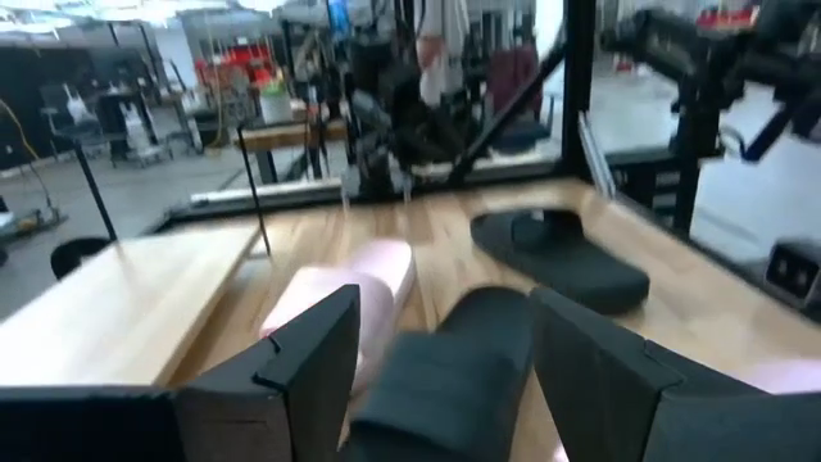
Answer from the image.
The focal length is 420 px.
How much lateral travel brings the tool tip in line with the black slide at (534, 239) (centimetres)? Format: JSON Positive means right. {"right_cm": 12.6}
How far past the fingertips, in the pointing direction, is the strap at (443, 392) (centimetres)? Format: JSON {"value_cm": 10.2}
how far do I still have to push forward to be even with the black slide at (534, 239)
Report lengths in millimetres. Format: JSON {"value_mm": 347}
